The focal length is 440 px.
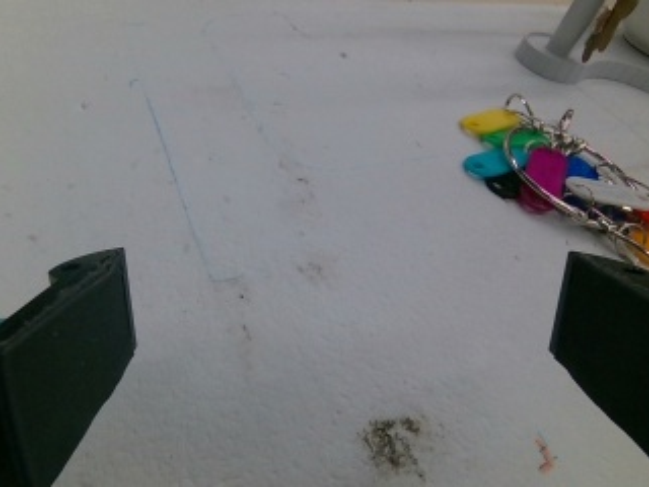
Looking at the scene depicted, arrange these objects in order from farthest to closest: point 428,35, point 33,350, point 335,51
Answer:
point 428,35 → point 335,51 → point 33,350

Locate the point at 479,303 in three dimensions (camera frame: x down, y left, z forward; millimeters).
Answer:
(27, -69, 200)

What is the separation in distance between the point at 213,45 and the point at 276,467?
262mm

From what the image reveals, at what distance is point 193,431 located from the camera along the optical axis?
0.454 feet

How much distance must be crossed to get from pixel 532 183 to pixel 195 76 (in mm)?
205

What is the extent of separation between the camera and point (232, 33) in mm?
307

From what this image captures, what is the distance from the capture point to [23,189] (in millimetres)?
182

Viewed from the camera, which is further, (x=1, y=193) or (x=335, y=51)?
(x=335, y=51)

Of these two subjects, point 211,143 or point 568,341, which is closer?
point 568,341

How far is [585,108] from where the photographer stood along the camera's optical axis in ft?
1.16

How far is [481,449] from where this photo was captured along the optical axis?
0.16 meters

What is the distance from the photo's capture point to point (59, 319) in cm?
6.2

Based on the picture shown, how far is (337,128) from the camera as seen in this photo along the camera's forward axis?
261 mm

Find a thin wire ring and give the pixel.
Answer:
(522, 169)

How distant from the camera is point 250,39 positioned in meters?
0.31

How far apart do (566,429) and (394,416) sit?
0.07 meters

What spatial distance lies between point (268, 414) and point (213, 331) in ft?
0.12

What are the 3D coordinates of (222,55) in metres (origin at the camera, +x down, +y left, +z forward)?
(-0.124, 0.068, 0.286)
